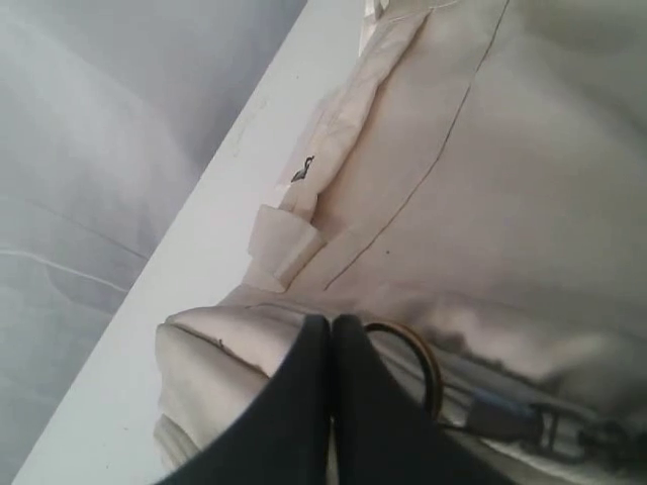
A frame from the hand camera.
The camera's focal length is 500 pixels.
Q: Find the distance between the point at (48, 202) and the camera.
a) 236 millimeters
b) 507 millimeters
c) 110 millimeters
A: b) 507 millimeters
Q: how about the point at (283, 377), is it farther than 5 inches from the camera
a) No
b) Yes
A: a) No
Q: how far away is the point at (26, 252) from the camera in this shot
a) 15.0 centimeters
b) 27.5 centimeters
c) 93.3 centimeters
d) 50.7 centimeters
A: d) 50.7 centimeters
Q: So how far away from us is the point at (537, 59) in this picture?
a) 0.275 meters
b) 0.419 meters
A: a) 0.275 meters
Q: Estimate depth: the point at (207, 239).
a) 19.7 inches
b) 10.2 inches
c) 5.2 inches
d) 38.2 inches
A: a) 19.7 inches
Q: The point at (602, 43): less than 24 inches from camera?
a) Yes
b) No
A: a) Yes
